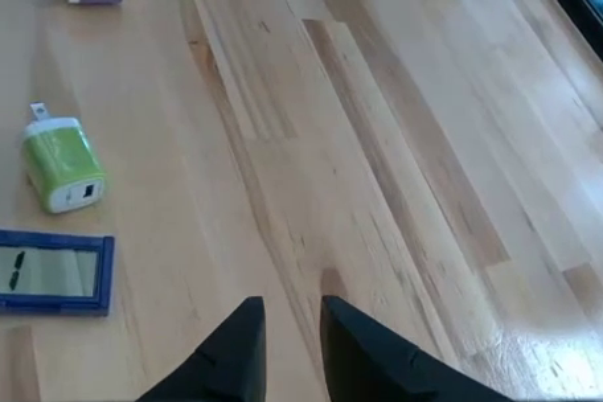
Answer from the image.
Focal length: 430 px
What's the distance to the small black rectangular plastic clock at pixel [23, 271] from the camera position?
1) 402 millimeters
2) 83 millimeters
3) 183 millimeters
3) 183 millimeters
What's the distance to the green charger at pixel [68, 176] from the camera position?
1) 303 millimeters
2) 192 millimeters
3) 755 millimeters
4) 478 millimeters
2) 192 millimeters
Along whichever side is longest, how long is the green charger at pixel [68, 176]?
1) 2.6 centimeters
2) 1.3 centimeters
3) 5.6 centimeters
3) 5.6 centimeters
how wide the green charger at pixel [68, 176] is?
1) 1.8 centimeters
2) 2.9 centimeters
2) 2.9 centimeters
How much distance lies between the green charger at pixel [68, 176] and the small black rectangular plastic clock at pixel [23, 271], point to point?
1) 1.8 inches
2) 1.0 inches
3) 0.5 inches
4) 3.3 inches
1) 1.8 inches
